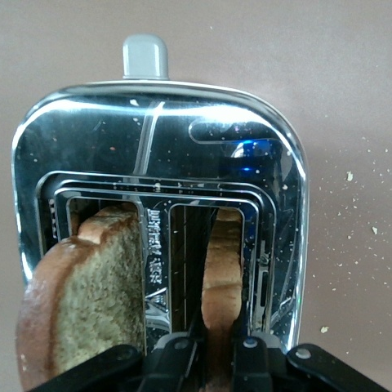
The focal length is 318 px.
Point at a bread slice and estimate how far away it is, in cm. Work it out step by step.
Position in the image: (221, 278)
Edge pixels: (201, 299), (241, 301)
Span in the image = sqrt((241 - 201)^2 + (301 - 299)^2) = 40 px
Physical span: about 1.8 cm
Distance from the camera = focal length * physical span / span in the image = 318 * 1.8 / 40 = 14.3 cm
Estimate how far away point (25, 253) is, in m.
0.165
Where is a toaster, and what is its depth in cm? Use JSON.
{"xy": [154, 212], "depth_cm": 15.3}
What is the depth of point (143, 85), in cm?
14.3
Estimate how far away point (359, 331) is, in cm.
37.1
